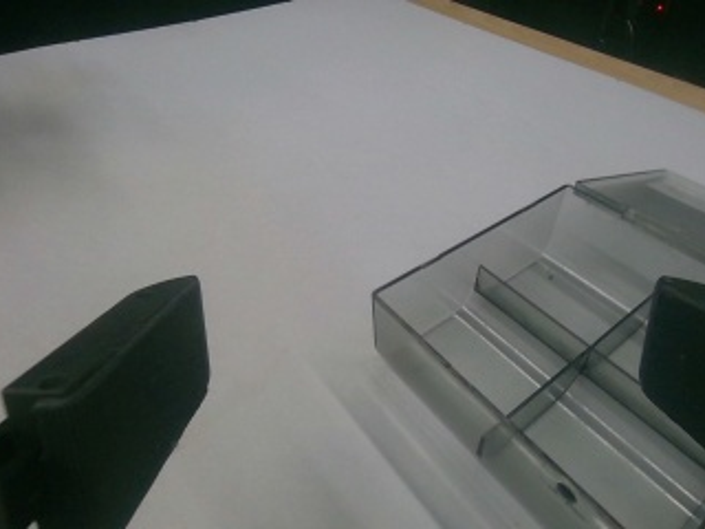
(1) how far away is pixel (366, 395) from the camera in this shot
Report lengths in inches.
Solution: 7.8
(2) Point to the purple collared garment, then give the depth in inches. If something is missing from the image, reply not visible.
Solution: not visible
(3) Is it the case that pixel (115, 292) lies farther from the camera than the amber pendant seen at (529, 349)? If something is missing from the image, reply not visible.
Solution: not visible
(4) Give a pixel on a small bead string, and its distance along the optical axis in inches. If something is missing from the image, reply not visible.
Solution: not visible
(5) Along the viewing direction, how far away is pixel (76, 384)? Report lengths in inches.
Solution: 2.3
